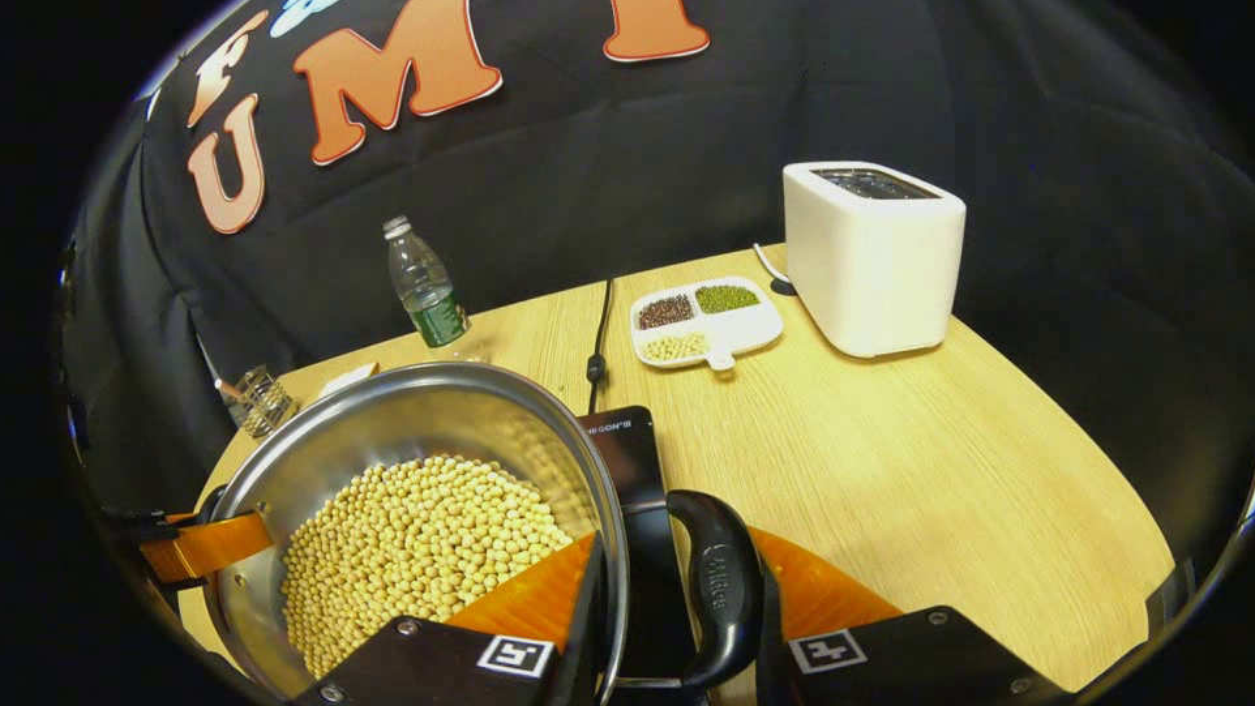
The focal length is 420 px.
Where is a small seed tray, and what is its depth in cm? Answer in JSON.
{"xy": [735, 330], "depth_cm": 40.4}
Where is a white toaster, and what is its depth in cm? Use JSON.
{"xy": [874, 226], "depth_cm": 25.2}
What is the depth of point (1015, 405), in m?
0.24
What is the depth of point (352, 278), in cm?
58.2
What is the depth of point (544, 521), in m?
0.19
